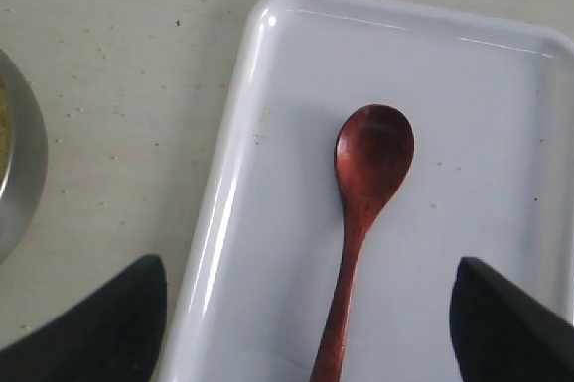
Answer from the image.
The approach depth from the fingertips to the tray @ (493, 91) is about 19.2 cm.
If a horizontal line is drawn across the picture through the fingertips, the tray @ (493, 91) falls above it.
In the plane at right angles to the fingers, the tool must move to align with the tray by 11.0 cm right and 1.0 cm up.
